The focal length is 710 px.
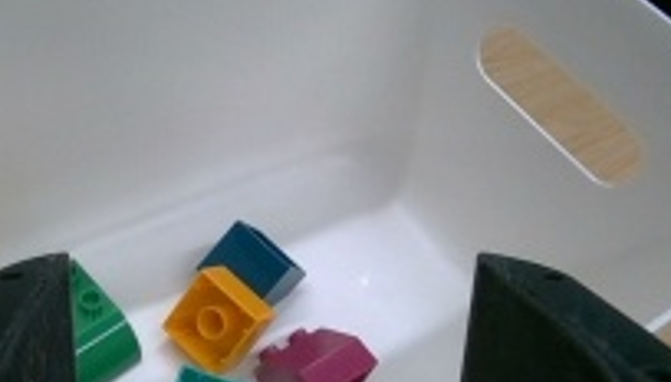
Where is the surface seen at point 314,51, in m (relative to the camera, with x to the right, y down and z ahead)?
(-0.011, -0.061, 0.328)

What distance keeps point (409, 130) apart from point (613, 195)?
104 mm

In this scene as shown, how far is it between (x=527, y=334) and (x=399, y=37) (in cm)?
26.5

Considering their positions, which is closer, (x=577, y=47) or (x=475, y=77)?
(x=577, y=47)

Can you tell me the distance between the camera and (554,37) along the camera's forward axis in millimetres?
300

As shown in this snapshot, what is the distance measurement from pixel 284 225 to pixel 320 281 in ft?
0.112

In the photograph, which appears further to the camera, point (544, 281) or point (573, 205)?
point (573, 205)

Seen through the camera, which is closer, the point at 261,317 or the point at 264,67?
the point at 261,317

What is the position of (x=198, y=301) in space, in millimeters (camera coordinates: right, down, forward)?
(-56, 45, 284)

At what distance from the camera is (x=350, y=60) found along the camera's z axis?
34.3 cm

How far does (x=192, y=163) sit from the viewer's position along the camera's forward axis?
327 mm

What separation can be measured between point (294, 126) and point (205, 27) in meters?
0.093

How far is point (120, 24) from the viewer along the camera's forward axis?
24.6cm

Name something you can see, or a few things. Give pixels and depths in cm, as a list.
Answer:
- white tub (294, 70): 32.9 cm

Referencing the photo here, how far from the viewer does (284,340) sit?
30.9 cm

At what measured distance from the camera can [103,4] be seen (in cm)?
23.6

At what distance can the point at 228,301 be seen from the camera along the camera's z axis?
28.1 cm

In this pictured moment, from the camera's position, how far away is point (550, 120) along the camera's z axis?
0.475 meters
